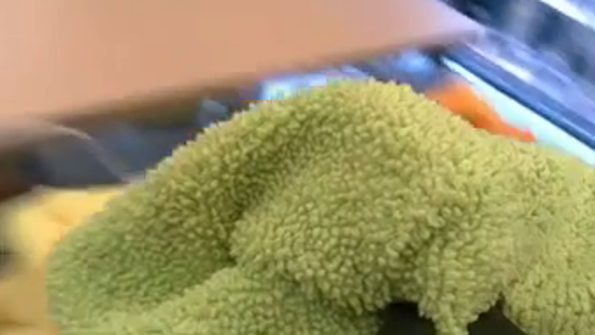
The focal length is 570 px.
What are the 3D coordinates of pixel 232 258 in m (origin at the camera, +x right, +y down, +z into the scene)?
(-0.011, 0.017, 0.103)

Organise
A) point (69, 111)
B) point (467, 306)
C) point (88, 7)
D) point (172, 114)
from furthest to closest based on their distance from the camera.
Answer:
point (88, 7) → point (172, 114) → point (69, 111) → point (467, 306)

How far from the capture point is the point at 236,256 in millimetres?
102

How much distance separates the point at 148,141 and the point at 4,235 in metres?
0.280

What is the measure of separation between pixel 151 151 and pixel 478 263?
0.530 meters

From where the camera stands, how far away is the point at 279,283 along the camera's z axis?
96 mm

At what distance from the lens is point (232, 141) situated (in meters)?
0.101

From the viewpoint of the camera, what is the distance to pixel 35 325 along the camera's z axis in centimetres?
31.8

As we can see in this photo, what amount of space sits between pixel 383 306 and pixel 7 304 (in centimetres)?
30.9

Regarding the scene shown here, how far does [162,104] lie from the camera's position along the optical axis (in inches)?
25.32

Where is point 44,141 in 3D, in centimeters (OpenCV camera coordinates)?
(-22.4, -2.1, 54.8)

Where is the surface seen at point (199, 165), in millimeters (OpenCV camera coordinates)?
(-16, 0, 101)

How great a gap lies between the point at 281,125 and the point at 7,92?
53.3 cm

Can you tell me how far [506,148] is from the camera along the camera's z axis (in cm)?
10.0

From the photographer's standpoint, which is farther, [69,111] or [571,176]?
[69,111]

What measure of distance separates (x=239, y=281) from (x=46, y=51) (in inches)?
24.12

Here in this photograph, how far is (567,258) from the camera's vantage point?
0.317 feet

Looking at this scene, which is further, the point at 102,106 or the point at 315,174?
the point at 102,106

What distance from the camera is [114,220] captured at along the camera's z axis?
0.340 ft

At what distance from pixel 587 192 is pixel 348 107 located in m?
0.048

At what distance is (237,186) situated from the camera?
0.102 m

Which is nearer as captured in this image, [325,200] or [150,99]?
[325,200]

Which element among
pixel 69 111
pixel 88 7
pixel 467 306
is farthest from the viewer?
pixel 88 7
